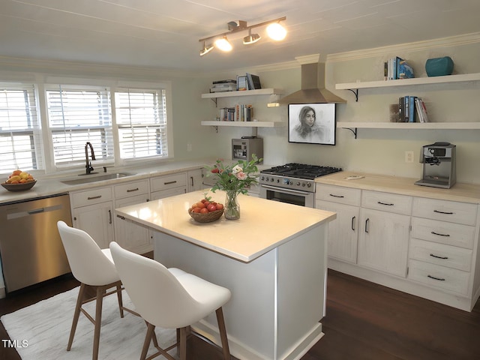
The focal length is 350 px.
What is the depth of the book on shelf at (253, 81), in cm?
449.2
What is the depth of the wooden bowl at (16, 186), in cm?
322.1
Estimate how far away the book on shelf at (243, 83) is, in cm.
458.6
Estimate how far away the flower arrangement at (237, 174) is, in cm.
225.6
